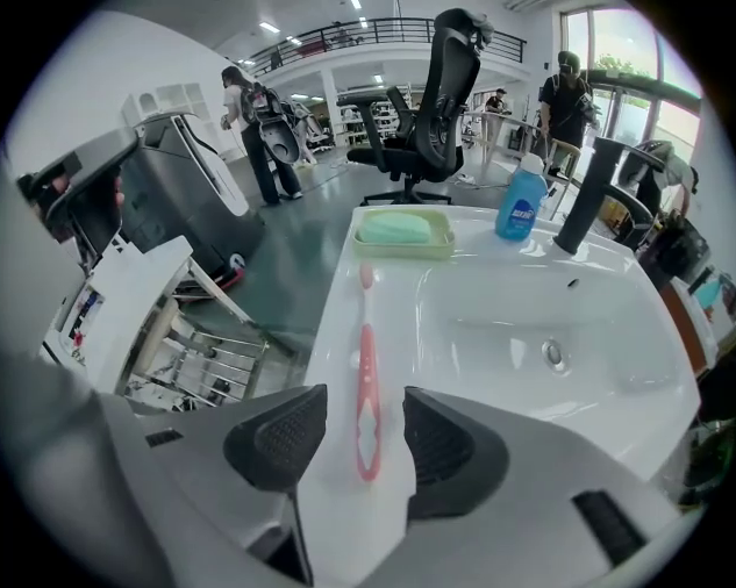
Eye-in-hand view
The camera's distance to the spot at column 297, row 208 is greater than its distance to the green soap dish @ column 405, row 229 by 130 cm.
From where the picture was taken, the spot at column 447, row 174 is about 75 cm away.
The 3D distance between the spot at column 297, row 208 and the green soap dish @ column 405, row 229 comes to 165 cm.
Seen from the camera, the spot at column 256, row 253 lies at a depth of 109 cm.
From the lens, the spot at column 340, row 208 is about 138 cm away.
